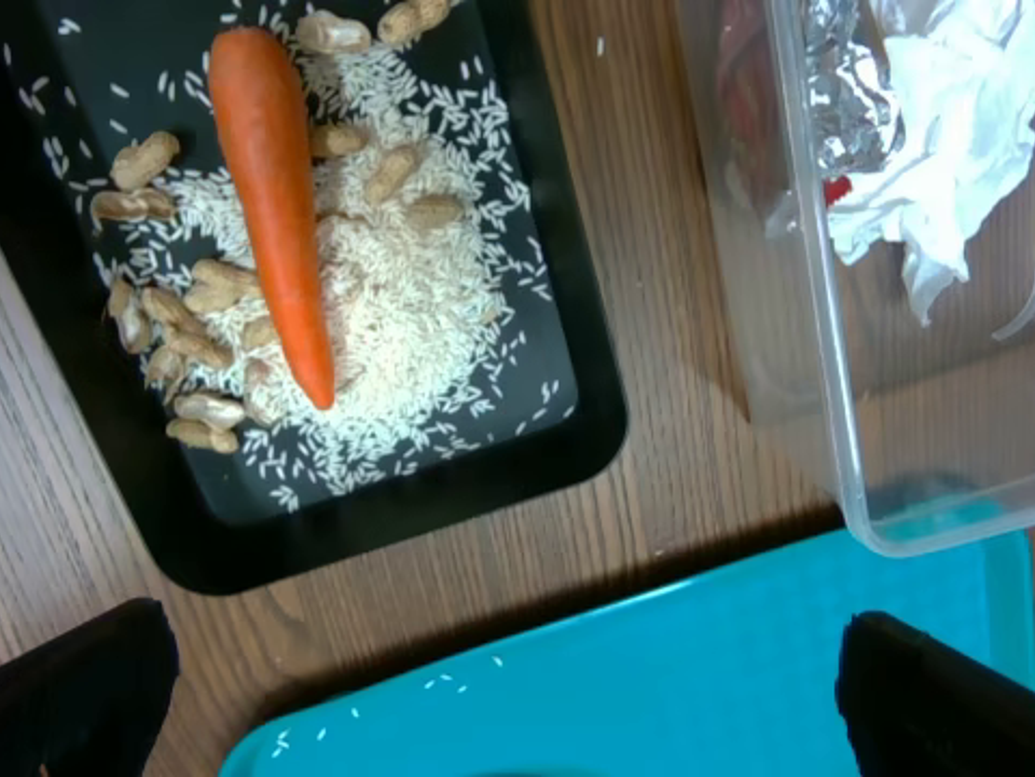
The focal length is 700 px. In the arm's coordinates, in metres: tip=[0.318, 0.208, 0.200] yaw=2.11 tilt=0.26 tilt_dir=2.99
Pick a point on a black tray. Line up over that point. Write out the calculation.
Black tray: pixel (227, 549)
Spot straight below the gripper: (426, 349)
Gap right in the image ≈ -0.084 m
Gap up in the image ≈ -0.082 m
Image right, in the arm's axes = (cos(yaw), sin(yaw)) = (cos(2.11), sin(2.11)) = (-0.513, 0.858)
Image up, in the arm's axes = (-sin(yaw), cos(yaw)) = (-0.858, -0.513)
Move = gap right × image right + gap up × image up = -0.084 × (-0.513, 0.858) + (-0.082) × (-0.858, -0.513) = (0.113, -0.030) m
Target = tip + move = (0.318, 0.208) + (0.113, -0.030) = (0.431, 0.178) m
Length of the move = √(0.113² + (-0.030)²) = 0.117 m
Lined up to begin with (within 0.02 m)? 0.117 ≥ 0.02, so no
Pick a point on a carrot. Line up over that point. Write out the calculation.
Carrot: pixel (255, 83)
Spot straight below the gripper: (426, 349)
Gap right in the image ≈ -0.055 m
Gap up in the image ≈ 0.095 m
Image right, in the arm's axes = (cos(yaw), sin(yaw)) = (cos(2.11), sin(2.11)) = (-0.513, 0.858)
Image up, in the arm's axes = (-sin(yaw), cos(yaw)) = (-0.858, -0.513)
Move = gap right × image right + gap up × image up = -0.055 × (-0.513, 0.858) + 0.095 × (-0.858, -0.513) = (-0.053, -0.096) m
Target = tip + move = (0.318, 0.208) + (-0.053, -0.096) = (0.265, 0.112) m
Length of the move = √((-0.053)² + (-0.096)²) = 0.110 m
Lined up to begin with (within 0.02 m)? 0.110 ≥ 0.02, so no
